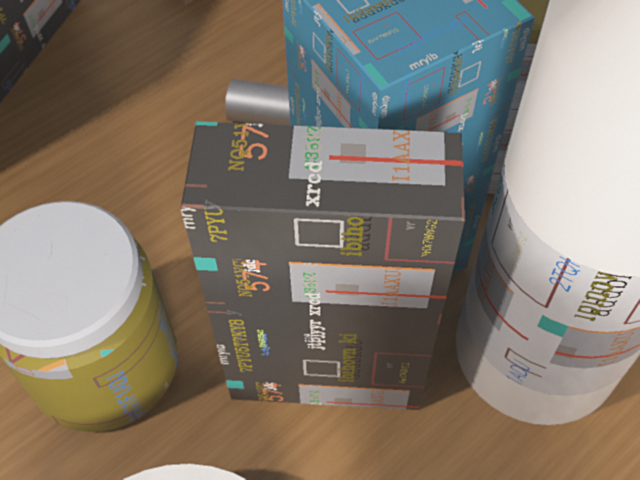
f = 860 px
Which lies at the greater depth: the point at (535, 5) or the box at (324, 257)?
The point at (535, 5)
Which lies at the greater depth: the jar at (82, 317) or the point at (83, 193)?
The point at (83, 193)
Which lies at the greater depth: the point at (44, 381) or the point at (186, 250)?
The point at (186, 250)
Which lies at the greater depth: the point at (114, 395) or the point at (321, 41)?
The point at (114, 395)
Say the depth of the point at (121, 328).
377 mm
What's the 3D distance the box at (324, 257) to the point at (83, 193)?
251 mm
